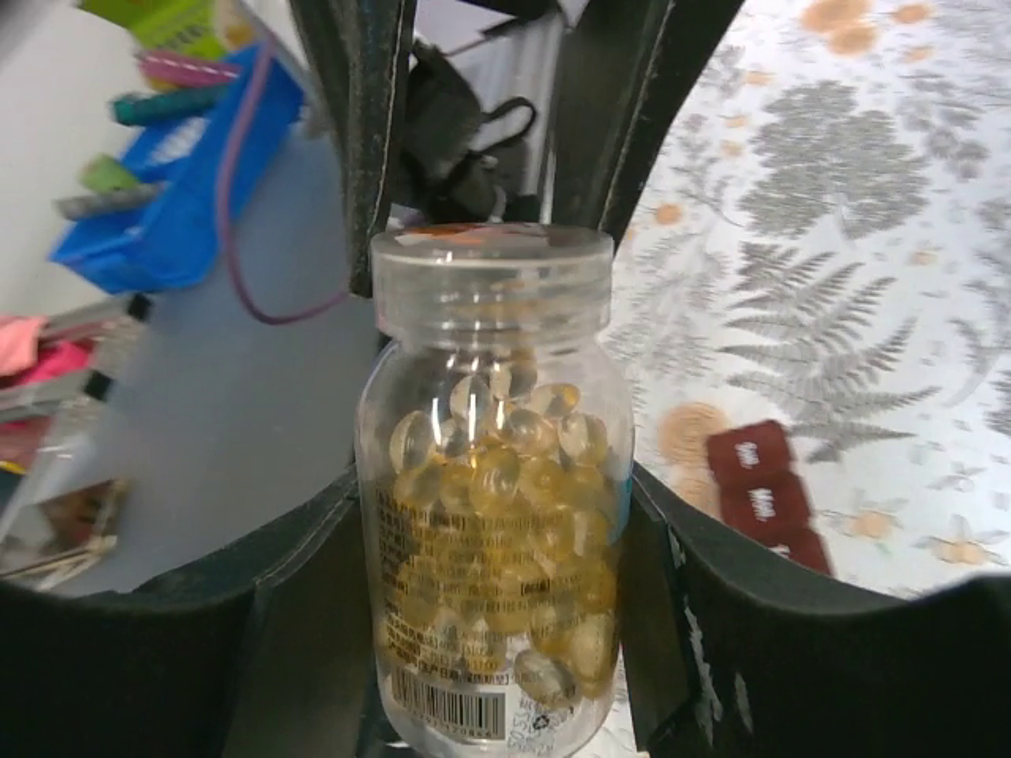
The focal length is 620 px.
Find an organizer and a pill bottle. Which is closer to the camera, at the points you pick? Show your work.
Organizer: at (160, 245), depth ≈ 66.7 cm
Pill bottle: at (493, 441), depth ≈ 9.5 cm
Comparison: 9.5 < 66.7
Closer to the camera: pill bottle
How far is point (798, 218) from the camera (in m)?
0.387
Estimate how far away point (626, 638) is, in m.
0.124
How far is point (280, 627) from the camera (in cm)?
7.4
